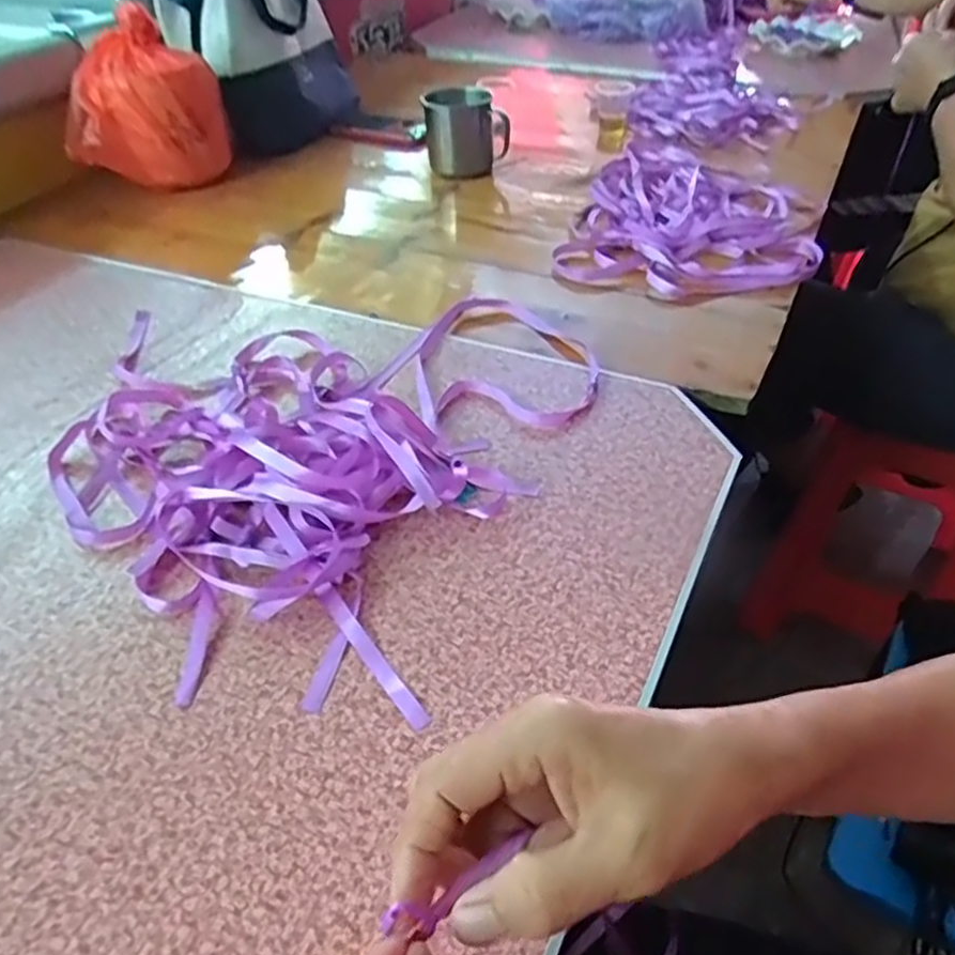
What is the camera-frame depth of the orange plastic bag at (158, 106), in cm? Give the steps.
Edges: (139, 3), (139, 185)
Physical size parallel to the image plane ≈ 20.6 cm
Size in pixels = 185 − 3 = 182 px
Focal length ≈ 740 px
Distance from the camera = focal length × physical size ÷ size in pixels = 740 × 20.6 ÷ 182 = 83.8 cm
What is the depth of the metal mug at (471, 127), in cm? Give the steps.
Edges: (465, 86), (465, 180)
Physical size parallel to the image plane ≈ 11.3 cm
Size in pixels = 180 − 86 = 94 px
Distance from the camera = focal length × physical size ÷ size in pixels = 740 × 11.3 ÷ 94 = 89.0 cm
